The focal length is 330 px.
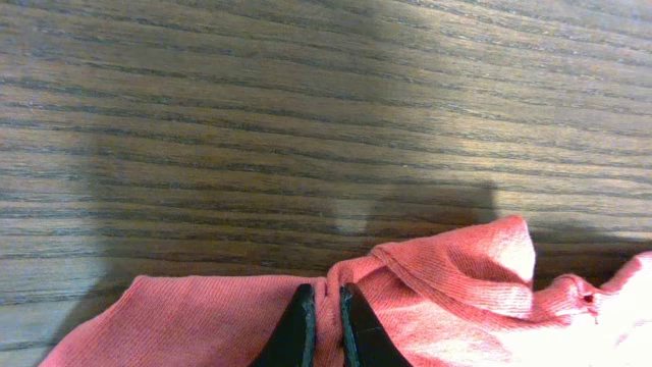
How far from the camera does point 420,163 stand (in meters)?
0.108

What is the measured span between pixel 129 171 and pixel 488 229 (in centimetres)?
10.3

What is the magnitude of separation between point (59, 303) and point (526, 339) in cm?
13.7

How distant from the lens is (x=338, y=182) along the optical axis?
0.333 ft

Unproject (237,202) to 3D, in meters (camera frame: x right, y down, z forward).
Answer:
(-0.026, 0.005, 0.094)

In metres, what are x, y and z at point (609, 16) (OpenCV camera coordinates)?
(0.106, -0.063, 0.124)

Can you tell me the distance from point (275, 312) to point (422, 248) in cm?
4.7

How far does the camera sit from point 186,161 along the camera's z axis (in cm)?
8.9

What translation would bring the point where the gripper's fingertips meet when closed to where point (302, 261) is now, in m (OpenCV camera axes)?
(-0.007, -0.010, 0.006)

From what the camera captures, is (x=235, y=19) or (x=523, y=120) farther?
(x=523, y=120)

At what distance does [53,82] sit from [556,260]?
173 mm

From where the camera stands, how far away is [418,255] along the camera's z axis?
9.9 centimetres

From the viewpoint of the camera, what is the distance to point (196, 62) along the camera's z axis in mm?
87

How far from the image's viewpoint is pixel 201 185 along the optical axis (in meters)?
0.091

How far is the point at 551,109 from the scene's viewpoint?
121 millimetres

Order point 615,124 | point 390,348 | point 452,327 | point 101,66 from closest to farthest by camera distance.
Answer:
point 390,348 → point 101,66 → point 452,327 → point 615,124

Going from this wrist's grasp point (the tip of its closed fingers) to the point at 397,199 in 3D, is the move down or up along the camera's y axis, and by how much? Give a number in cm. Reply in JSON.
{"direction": "up", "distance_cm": 2.9}

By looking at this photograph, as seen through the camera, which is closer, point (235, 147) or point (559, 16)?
point (235, 147)

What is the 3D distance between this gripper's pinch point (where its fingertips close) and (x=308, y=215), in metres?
0.025

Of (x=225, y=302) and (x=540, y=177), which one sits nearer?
(x=225, y=302)

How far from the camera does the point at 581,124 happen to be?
0.411ft

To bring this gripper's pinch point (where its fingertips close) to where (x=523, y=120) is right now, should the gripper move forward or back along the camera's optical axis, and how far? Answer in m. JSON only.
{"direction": "forward", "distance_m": 0.022}

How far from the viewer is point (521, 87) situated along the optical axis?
11.6 cm

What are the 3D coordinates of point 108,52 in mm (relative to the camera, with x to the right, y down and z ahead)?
(-55, -33, 82)

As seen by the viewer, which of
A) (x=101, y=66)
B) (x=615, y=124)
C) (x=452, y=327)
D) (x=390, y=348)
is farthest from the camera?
(x=615, y=124)

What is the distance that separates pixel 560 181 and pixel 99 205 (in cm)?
15.4
